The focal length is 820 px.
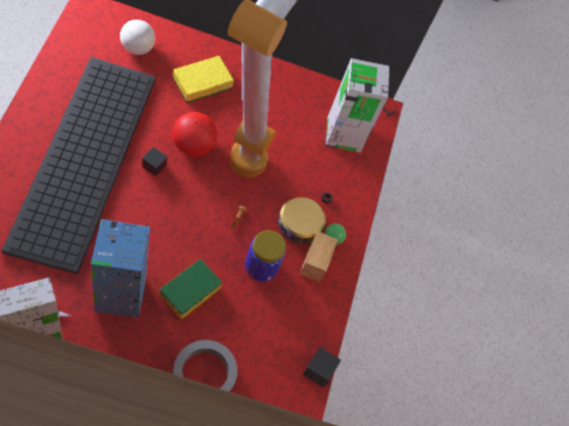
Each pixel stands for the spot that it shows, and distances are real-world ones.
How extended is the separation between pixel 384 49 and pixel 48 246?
2.951 ft

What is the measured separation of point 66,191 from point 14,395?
42.7 cm

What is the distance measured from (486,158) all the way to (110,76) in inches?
59.02

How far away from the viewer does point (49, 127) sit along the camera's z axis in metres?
1.552

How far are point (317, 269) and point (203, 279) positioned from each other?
19.9 cm

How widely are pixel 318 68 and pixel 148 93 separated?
551 mm

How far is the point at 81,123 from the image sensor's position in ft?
5.080

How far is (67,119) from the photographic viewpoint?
154.7cm

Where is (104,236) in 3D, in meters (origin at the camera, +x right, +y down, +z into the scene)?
(-0.268, 0.035, 1.254)

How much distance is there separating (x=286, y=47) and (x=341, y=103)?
51.1 centimetres

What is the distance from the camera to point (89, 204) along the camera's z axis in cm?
147.7

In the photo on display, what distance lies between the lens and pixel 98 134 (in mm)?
1544

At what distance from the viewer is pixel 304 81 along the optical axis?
1705 mm

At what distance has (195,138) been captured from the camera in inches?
59.71

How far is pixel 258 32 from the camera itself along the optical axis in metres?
1.055

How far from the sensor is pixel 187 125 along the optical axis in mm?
1519

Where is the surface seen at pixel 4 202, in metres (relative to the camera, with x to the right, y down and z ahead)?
(-0.486, -0.018, 1.470)

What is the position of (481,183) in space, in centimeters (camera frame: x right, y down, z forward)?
(64.7, -9.6, 266.2)
